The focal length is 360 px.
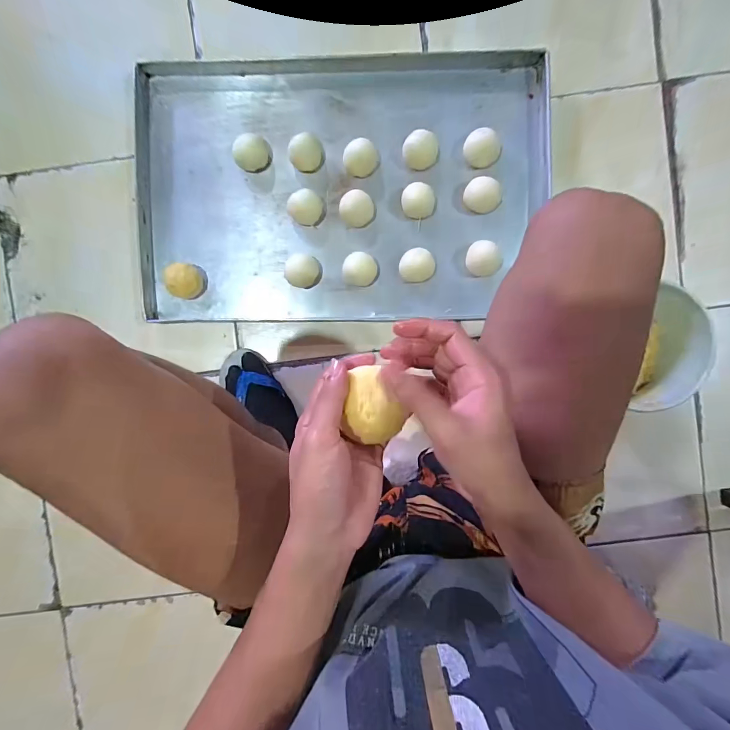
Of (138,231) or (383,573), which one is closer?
(383,573)

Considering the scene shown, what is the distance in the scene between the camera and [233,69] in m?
0.662

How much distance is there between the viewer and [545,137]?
63.5 centimetres

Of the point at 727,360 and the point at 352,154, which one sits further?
the point at 727,360

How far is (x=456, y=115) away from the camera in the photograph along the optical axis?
2.147 feet

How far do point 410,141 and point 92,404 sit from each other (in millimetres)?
625

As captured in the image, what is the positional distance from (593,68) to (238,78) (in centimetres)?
64.2

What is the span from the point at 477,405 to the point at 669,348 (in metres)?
0.548

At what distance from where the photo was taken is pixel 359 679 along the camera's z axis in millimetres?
221

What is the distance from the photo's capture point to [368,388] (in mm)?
256

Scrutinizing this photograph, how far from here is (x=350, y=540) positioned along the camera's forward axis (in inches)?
9.93

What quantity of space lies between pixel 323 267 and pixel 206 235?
0.223 meters

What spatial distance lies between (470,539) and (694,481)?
60.2 centimetres

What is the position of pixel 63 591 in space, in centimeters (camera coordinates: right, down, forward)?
(-57.2, 42.9, 69.1)

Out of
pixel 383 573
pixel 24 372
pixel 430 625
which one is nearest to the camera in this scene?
pixel 24 372

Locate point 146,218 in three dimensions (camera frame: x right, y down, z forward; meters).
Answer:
(-0.390, -0.261, 0.652)

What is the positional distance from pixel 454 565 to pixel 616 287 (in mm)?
272

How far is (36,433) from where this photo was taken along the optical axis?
0.214 metres

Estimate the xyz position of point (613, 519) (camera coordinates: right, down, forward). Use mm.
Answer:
(442, 275, 649)

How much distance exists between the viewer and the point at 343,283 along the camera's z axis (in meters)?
0.663

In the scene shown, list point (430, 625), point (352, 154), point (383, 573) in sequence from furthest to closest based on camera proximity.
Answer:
point (352, 154) > point (383, 573) > point (430, 625)

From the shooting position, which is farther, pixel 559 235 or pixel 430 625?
pixel 559 235

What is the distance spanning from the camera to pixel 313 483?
0.233m
